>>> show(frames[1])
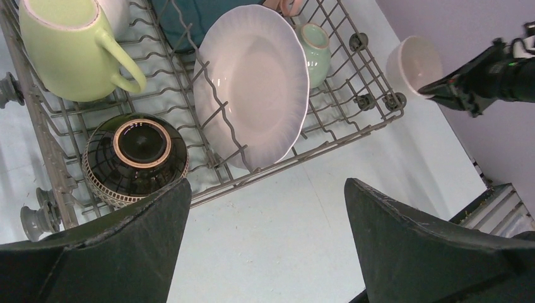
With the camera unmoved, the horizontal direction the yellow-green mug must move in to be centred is right.
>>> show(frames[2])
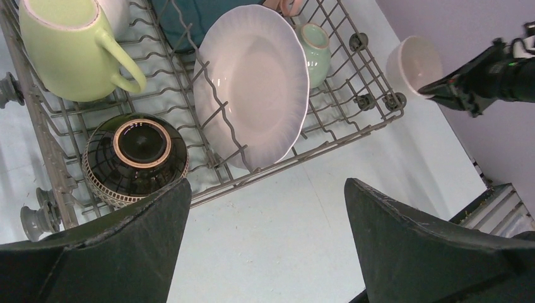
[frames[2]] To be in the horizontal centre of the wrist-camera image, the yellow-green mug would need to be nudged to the right.
